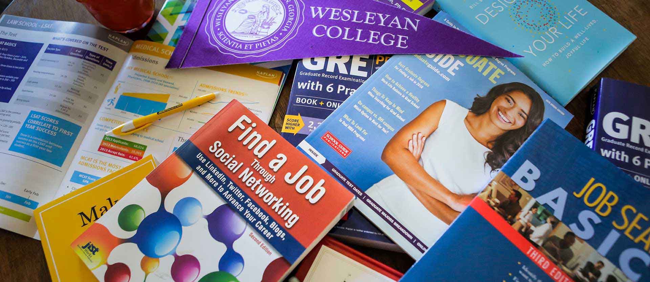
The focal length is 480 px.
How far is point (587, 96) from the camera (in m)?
0.58
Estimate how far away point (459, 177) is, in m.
0.52
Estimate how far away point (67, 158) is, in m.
0.57
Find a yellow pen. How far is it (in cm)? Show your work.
Location: (159, 115)
Endpoints: (107, 133), (215, 94)
Size in pixels = sqrt((215 - 107)^2 + (133 - 94)^2) = 115 px
True size: about 14.0 cm
Distance = focal length * true size / size in pixels = 480 * 14.0 / 115 = 58.4 cm
